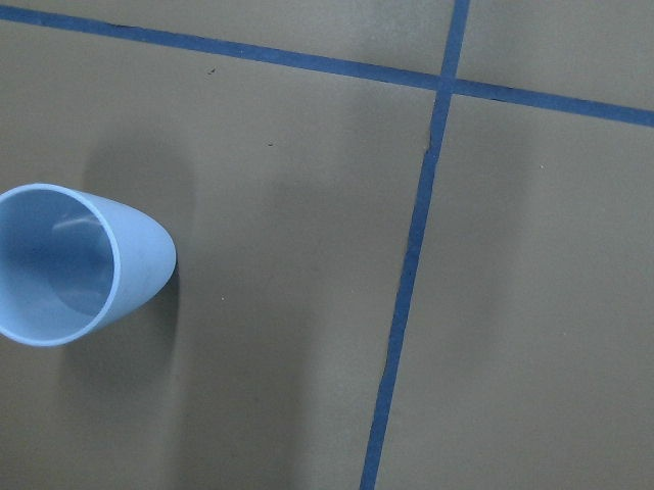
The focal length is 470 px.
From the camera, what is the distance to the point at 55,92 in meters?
0.33

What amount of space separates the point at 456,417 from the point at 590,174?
186 mm

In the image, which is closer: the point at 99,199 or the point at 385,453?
the point at 99,199

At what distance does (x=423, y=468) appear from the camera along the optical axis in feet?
1.06

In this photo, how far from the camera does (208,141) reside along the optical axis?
326mm

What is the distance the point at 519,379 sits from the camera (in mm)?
318

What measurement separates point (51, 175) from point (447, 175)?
275 mm

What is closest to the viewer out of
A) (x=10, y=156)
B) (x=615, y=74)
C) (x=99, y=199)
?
(x=99, y=199)

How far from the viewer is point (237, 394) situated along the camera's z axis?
0.33m

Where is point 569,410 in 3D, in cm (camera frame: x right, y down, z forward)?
(16.2, 11.3, 31.7)

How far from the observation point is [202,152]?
0.33m

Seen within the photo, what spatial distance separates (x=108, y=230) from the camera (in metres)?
0.23

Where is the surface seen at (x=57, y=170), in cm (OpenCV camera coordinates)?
(-19.1, -5.1, 33.2)

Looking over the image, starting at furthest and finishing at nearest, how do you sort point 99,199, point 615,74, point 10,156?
point 10,156
point 615,74
point 99,199

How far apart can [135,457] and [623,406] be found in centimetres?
33.8

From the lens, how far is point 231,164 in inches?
12.81

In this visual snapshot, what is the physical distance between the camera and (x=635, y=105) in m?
0.31

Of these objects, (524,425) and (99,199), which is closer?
(99,199)

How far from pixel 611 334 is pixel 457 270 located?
0.11m

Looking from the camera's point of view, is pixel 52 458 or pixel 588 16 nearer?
pixel 588 16

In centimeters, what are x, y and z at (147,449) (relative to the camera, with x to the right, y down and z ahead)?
(-12.8, 14.6, 33.4)

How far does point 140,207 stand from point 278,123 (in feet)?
0.37

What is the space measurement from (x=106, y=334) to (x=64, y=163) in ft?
0.41
